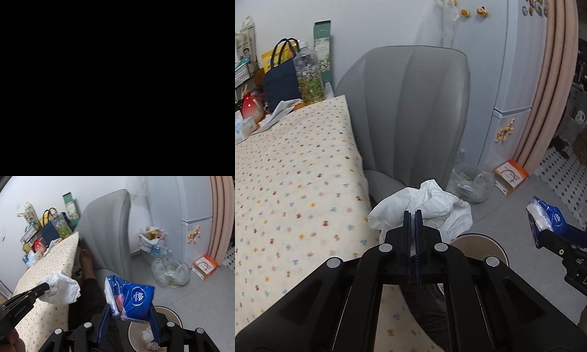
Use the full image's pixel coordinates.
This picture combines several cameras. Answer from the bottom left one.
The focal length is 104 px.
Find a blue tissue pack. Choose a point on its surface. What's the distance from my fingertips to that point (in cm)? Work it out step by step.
Where the fingertips would meet: pixel (129, 307), depth: about 12.9 cm
Blue tissue pack: pixel (130, 298), depth: about 11.7 cm
Ahead = object depth - fingertip depth = 11.7 - 12.9 = -1.2 cm
Right of the fingertips: about 0.1 cm
Down from the fingertips: about -1.4 cm
Distance = sqrt(ahead^2 + right^2 + down^2) = sqrt((-1.2)^2 + 0.1^2 + (-1.4)^2) = 1.8 cm
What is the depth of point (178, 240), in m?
0.809
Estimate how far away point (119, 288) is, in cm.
12.4
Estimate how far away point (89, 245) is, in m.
0.603
